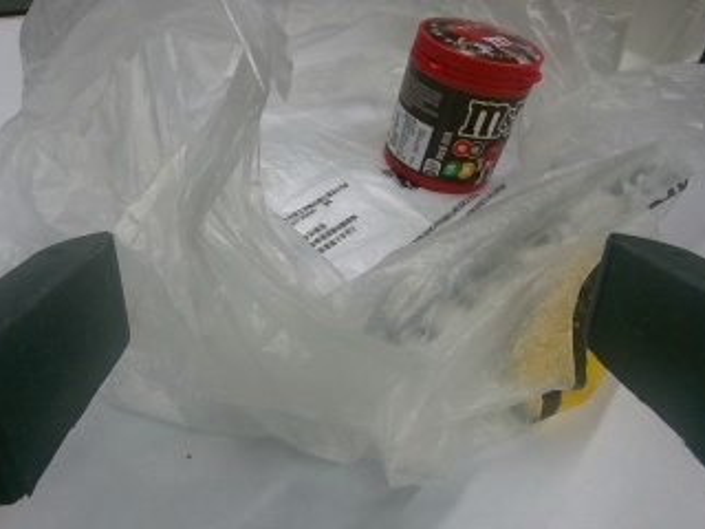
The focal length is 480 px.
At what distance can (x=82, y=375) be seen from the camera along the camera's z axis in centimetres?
7.1

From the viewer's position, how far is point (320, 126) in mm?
298

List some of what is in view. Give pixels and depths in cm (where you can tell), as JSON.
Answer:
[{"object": "jar", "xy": [461, 104], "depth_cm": 23.6}, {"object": "bag", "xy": [298, 331]}]

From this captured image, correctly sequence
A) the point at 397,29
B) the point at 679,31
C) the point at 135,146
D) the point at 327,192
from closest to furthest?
the point at 135,146
the point at 327,192
the point at 397,29
the point at 679,31

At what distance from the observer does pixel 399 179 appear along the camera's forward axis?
10.79 inches

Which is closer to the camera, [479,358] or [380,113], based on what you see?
[479,358]

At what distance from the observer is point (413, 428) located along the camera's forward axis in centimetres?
14.2

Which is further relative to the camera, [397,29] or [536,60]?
[397,29]

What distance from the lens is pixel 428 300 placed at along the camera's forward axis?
0.151 metres

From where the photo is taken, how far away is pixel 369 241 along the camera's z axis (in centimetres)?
22.7

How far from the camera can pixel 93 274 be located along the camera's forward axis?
0.240ft

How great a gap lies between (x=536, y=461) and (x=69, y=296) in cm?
15.3

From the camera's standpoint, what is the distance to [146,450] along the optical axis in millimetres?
139

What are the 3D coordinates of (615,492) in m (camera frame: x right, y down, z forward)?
(0.086, 0.074, 0.160)

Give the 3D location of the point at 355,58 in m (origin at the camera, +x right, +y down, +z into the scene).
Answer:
(0.002, -0.144, 0.335)

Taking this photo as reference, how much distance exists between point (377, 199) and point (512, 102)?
8.1cm

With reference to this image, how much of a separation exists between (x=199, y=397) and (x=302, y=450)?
37 millimetres

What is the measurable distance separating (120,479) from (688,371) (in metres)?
0.137
